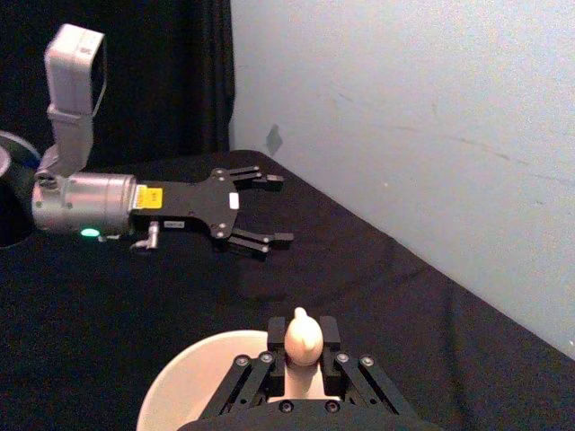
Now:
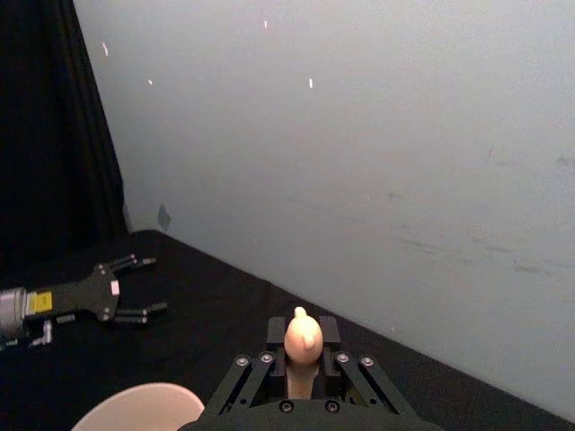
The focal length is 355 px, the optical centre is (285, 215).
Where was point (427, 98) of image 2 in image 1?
out of view
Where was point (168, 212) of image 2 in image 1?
[280, 134]
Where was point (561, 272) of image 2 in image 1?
out of view
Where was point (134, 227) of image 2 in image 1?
[237, 145]
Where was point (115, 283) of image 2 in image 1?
[234, 195]
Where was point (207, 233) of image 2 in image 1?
[324, 166]
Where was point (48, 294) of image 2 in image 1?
[159, 190]
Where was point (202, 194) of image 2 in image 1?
[331, 118]
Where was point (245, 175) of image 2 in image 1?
[400, 101]
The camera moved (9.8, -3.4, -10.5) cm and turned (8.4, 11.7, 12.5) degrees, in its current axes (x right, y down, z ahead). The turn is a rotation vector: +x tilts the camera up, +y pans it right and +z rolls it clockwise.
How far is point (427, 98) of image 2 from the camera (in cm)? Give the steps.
In image 1: out of view, so can't triangulate
Estimated depth ≈ 39.1 cm
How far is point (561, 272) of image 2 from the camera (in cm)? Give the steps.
In image 1: out of view, so can't triangulate
Estimated depth ≈ 35.6 cm
